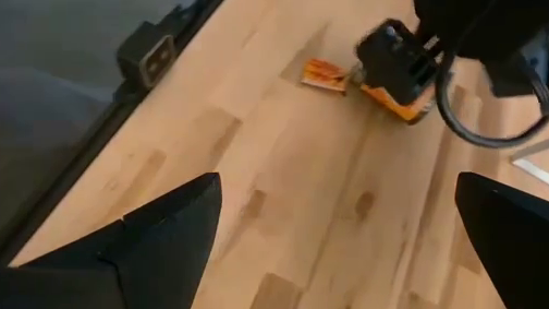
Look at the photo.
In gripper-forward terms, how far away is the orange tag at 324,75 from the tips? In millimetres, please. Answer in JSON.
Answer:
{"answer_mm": 319}
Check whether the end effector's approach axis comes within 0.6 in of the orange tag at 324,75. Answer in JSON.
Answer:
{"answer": false}
